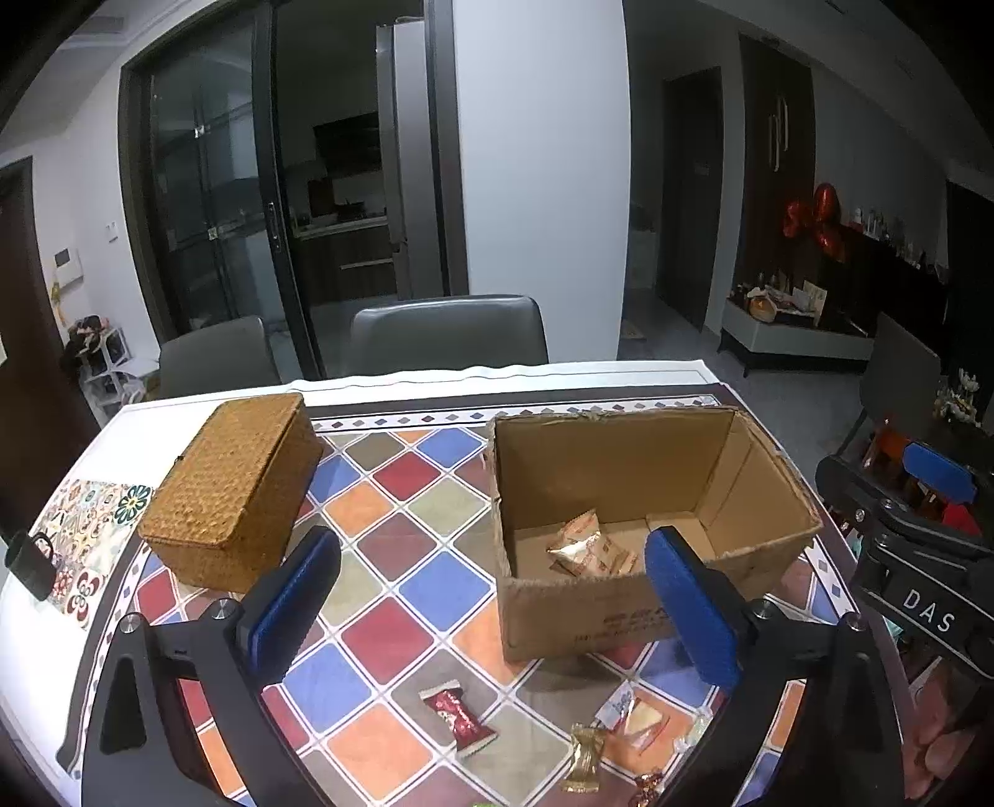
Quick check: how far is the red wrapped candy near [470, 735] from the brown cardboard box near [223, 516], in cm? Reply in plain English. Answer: The brown cardboard box near [223, 516] lies at a distance from the red wrapped candy near [470, 735] of about 29.2 cm.
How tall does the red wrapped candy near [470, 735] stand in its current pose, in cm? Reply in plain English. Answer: As it sits, the red wrapped candy near [470, 735] is 2.0 cm tall.
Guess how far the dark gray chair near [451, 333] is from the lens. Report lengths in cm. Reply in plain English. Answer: The camera is separated from the dark gray chair near [451, 333] by 69.0 cm.
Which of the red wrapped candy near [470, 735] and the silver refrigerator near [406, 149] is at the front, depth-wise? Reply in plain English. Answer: Between the red wrapped candy near [470, 735] and the silver refrigerator near [406, 149], the one that comes first in depth is the red wrapped candy.
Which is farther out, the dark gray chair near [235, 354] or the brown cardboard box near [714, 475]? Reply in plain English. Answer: Ranking the dark gray chair near [235, 354] and the brown cardboard box near [714, 475] by depth, the farther comes out as the dark gray chair.
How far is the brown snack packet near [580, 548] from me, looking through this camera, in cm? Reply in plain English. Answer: From the lens, the brown snack packet near [580, 548] is about 32.0 cm away.
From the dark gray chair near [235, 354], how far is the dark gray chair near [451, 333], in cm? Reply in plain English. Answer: The segment joining the dark gray chair near [235, 354] and the dark gray chair near [451, 333] has a length of 52.2 cm.
